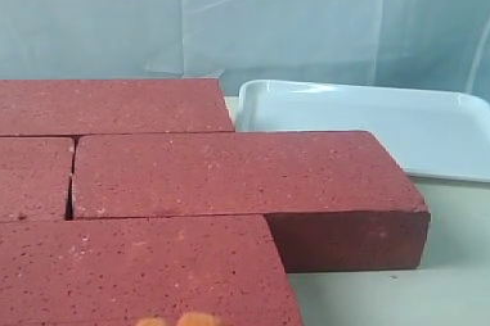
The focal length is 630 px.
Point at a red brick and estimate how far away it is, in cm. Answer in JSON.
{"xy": [342, 209], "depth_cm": 41.1}
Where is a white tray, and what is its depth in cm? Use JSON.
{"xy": [439, 134], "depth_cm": 63.6}
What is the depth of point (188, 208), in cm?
40.3
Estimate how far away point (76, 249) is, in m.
0.36
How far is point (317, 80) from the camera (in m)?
0.76
